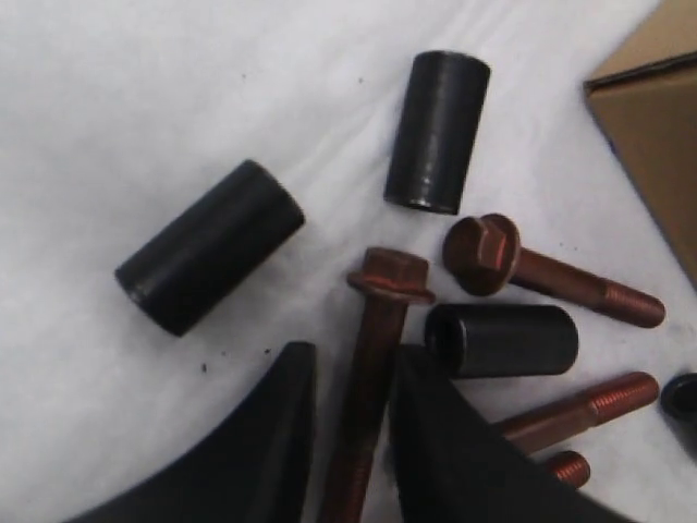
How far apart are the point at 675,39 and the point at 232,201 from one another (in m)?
0.107

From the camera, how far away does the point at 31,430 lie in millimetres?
104

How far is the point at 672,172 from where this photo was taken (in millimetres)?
139

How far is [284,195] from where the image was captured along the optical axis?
4.06 inches

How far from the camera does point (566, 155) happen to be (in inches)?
5.72

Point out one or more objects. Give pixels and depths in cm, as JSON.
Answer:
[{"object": "rusty bolt", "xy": [387, 275], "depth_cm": 11.4}]

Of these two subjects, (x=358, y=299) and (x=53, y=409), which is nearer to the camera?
(x=53, y=409)

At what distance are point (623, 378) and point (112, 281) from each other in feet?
0.453

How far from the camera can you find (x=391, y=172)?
0.394 ft

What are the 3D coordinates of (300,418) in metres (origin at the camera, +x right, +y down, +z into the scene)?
(-0.009, 0.031, 0.093)

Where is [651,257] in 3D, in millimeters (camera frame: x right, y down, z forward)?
(89, 6, 159)

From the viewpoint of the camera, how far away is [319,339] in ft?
0.407

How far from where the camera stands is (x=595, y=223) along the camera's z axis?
0.151 metres

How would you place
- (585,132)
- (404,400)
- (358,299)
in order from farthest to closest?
(585,132) → (358,299) → (404,400)

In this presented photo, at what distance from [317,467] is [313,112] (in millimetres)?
81

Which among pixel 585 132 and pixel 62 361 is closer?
pixel 62 361

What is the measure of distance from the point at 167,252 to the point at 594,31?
124 millimetres

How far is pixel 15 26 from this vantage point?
9.8 cm
